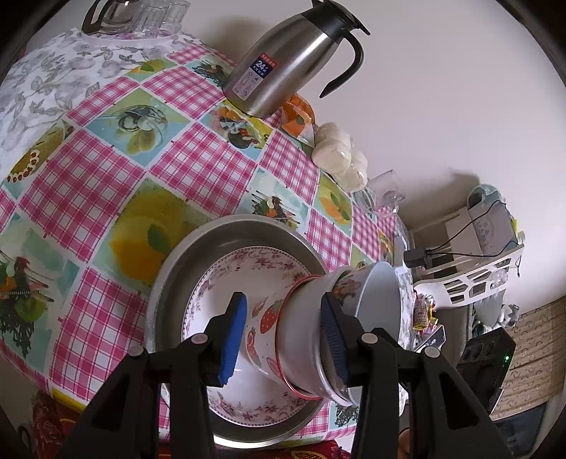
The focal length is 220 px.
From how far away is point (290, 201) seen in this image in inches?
13.87

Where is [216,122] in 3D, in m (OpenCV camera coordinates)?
(-0.104, -0.192, 0.296)

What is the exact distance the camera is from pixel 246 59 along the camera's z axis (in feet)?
0.903

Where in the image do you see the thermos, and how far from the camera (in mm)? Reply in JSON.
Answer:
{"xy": [283, 67], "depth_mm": 269}

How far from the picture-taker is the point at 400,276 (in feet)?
1.935

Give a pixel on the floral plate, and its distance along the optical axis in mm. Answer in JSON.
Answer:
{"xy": [226, 279], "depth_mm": 195}

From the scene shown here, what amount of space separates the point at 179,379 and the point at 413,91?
26.49 inches

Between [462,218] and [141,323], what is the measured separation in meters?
0.959

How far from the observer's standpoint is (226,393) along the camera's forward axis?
0.156 metres

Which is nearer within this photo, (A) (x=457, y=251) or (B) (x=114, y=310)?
(B) (x=114, y=310)

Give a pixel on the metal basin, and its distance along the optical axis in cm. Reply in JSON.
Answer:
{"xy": [177, 261], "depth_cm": 14.6}

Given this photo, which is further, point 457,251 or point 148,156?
point 457,251

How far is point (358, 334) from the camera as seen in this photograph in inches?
3.31

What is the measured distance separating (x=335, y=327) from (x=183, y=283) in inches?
4.36

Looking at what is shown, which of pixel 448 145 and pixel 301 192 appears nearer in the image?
pixel 301 192

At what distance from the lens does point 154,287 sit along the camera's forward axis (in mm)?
129

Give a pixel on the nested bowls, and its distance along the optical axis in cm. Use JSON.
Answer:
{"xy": [318, 318], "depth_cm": 12.5}

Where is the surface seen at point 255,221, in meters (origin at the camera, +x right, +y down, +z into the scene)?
(-0.026, -0.021, 0.213)

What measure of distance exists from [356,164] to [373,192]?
9.9cm

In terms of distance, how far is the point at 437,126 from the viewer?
443 mm

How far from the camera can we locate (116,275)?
16.0cm
